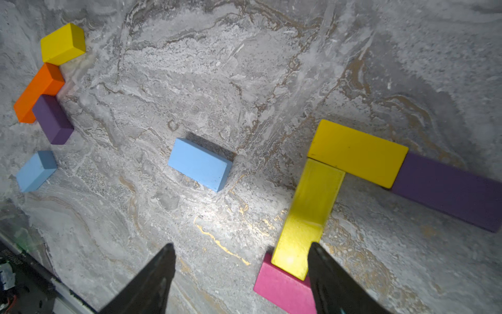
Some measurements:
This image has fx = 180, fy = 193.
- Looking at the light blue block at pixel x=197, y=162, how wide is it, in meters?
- 0.030 m
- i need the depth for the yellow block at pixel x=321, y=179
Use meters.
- 0.140 m
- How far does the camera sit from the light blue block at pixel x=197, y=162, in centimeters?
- 16.9 cm
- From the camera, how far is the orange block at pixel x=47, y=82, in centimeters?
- 23.2 cm
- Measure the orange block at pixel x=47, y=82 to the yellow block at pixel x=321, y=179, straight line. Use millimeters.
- 351 mm
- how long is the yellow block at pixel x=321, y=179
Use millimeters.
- 90 mm
